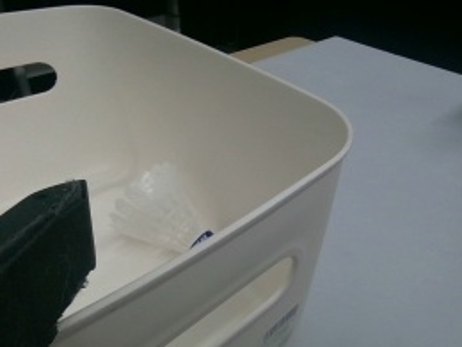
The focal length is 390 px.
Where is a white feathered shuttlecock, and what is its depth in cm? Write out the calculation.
Pixel: (157, 212)
Opposite edges: (136, 178), (171, 252)
Size in pixels = sqrt((171 - 136)**2 + (252 - 178)**2) = 82 px
Physical size ~ 6.1 cm
Distance from the camera = focal length * physical size / size in pixels = 390 * 6.1 / 82 = 29.0 cm
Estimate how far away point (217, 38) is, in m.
2.256
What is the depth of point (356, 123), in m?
0.468
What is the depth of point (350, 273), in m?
0.280
